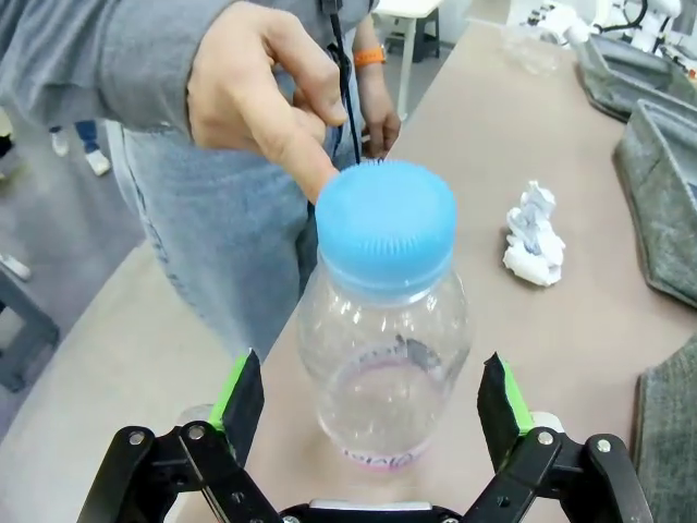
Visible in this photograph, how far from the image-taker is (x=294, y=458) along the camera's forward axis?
0.700 feet

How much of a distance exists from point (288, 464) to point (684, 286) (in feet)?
1.212

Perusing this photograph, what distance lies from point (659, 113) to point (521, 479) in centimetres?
54.6

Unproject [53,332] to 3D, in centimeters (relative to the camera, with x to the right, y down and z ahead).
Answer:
(-93.4, 20.3, 104.0)

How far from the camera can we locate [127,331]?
1109 mm

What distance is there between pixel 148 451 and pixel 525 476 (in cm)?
9.4

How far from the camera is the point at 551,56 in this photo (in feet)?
1.789

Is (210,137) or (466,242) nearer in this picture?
(210,137)

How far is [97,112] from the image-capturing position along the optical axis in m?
0.221

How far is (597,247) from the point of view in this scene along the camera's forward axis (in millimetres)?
337

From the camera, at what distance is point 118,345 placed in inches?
42.12

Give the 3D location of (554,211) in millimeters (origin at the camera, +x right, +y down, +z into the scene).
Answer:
(222, -61, 368)

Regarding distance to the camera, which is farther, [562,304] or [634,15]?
[634,15]

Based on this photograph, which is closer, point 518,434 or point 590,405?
point 518,434

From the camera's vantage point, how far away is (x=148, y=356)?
1.060 metres

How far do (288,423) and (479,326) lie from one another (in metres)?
0.153

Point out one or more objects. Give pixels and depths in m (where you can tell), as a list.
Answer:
- paper wad (534, 234): 0.301 m
- bottle (387, 326)

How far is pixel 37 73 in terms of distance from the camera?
17.6 centimetres
